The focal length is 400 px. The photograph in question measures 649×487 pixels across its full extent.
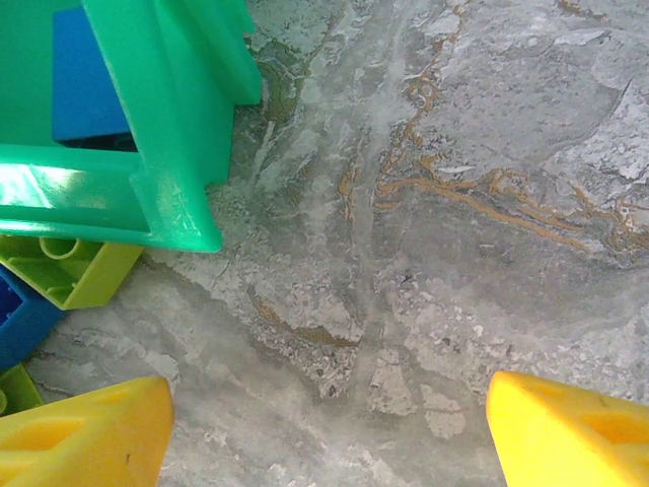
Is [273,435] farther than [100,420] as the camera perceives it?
Yes

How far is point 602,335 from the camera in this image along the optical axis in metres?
0.12

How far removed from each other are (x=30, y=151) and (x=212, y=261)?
5.8 centimetres

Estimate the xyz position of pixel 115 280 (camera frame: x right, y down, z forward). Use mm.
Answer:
(-68, 12, 128)

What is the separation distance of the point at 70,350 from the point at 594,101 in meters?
0.19

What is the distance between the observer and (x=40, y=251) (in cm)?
12.5

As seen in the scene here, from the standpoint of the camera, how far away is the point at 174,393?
0.13 meters

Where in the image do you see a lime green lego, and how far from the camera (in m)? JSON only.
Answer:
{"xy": [66, 268], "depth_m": 0.125}

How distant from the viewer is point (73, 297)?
0.11m

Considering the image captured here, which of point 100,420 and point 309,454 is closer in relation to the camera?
point 100,420

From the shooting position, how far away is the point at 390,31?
0.441ft

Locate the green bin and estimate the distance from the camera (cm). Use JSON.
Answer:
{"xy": [152, 122], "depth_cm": 7.8}

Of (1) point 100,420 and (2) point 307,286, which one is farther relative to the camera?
(2) point 307,286

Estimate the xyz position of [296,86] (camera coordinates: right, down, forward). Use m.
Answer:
(-0.010, -0.054, 0.137)

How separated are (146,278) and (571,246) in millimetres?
138

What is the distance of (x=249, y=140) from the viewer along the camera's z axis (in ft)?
0.45

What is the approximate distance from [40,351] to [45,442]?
0.08 m

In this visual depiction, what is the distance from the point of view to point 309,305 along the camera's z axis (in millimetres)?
128

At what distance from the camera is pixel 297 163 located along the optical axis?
0.439 feet
